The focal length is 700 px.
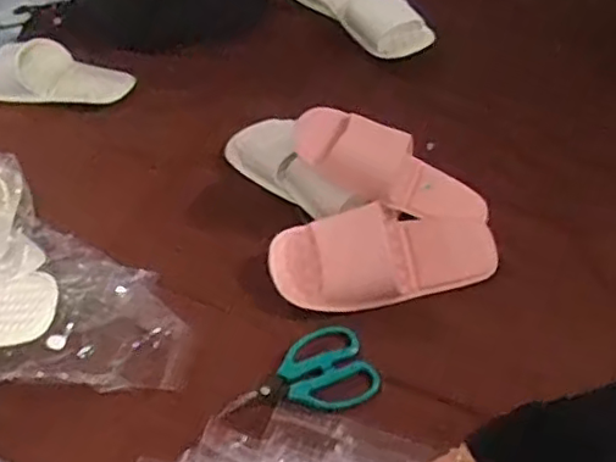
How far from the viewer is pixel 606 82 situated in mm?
1137

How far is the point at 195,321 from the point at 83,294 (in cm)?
11.6

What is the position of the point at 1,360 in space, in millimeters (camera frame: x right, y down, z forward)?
(-274, 118, 660)

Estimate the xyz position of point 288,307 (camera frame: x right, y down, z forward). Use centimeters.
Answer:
(-1.8, 7.9, 71.5)

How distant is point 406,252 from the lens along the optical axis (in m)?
0.74

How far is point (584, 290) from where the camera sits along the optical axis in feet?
2.36

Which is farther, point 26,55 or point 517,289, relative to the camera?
point 26,55

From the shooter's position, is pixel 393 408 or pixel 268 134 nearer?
pixel 393 408

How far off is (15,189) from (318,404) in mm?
416

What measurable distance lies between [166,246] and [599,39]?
782 mm

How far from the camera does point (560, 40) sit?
1153mm

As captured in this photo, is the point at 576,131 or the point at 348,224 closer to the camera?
the point at 348,224

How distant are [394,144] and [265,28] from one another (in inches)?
14.59

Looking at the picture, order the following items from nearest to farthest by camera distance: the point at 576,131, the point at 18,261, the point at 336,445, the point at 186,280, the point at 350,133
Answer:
the point at 336,445 → the point at 18,261 → the point at 350,133 → the point at 186,280 → the point at 576,131

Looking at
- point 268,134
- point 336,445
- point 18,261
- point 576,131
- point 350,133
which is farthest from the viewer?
point 576,131

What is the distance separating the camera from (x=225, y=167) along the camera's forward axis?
0.87 metres

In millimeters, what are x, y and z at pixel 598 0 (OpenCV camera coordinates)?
(493, -391, 1152)

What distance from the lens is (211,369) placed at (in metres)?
0.71

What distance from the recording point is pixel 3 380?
0.66m

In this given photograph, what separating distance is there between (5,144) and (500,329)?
0.66 m

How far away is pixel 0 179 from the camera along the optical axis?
77.0 centimetres

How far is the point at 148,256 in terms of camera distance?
36.42 inches

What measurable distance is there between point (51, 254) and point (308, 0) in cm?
60.6
